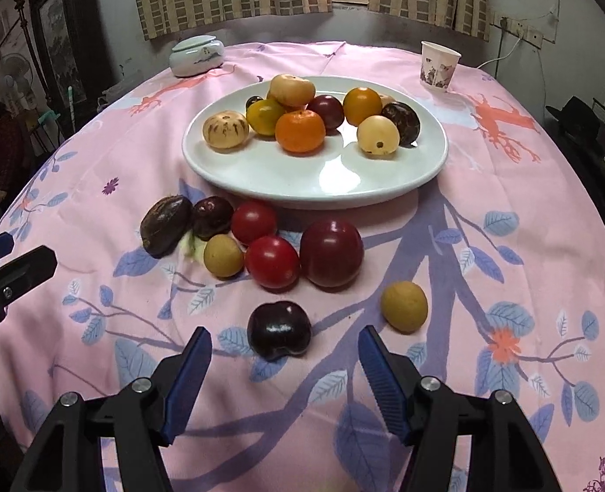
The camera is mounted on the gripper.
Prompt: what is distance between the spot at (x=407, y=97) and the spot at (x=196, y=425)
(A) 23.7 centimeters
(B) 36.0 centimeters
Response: B

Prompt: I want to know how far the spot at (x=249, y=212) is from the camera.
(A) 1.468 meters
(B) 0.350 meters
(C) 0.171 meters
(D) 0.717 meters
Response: C

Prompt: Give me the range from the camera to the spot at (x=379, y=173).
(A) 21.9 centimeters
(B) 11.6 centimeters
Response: A

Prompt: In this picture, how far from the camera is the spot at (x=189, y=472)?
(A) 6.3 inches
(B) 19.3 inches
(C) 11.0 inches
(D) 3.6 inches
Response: D

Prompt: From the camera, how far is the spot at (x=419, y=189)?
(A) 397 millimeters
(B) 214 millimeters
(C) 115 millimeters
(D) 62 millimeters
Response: B

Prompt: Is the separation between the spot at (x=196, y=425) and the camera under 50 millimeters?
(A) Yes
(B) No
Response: B

